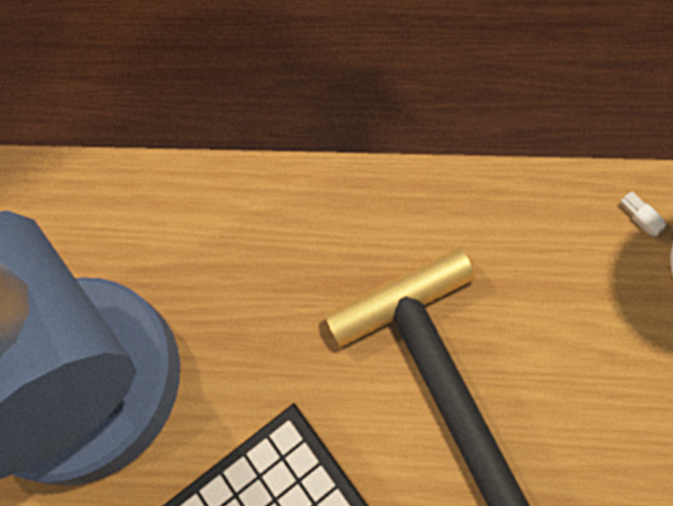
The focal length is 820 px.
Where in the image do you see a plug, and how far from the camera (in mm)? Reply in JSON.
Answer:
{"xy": [643, 214], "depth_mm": 598}

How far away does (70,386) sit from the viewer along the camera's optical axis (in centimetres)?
49.0

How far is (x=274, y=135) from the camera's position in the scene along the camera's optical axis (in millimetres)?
1423

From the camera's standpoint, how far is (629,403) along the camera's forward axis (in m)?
0.567

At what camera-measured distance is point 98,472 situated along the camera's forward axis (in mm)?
587

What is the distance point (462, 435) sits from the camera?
21.84 inches

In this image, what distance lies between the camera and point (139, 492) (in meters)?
0.600

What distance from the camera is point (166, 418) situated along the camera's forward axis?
0.609 metres

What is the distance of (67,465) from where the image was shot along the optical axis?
0.578 metres

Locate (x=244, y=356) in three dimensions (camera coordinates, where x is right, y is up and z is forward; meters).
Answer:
(-0.066, -0.075, 0.623)

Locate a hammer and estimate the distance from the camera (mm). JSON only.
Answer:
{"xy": [462, 415], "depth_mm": 557}
